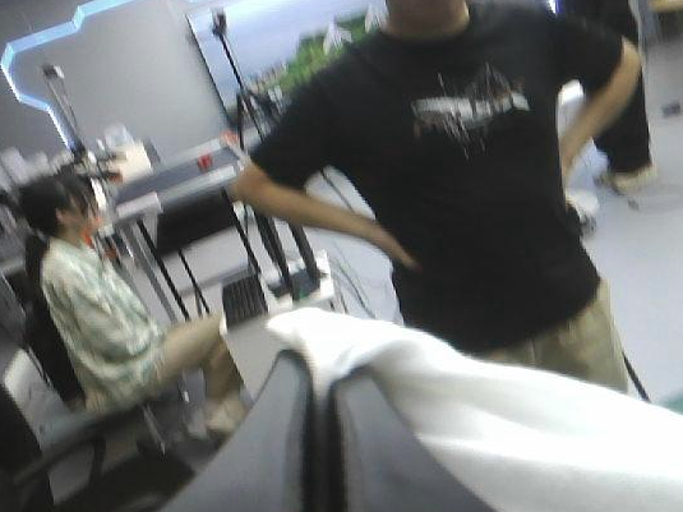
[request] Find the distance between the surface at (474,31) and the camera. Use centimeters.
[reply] 94.1 centimeters.
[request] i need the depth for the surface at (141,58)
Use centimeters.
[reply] 537.1 centimeters.
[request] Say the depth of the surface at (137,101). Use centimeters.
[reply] 547.7 centimeters.
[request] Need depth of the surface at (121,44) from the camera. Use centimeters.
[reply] 532.9 centimeters.
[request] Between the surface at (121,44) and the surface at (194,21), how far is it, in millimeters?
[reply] 676 millimeters.
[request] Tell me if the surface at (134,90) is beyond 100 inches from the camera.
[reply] Yes.
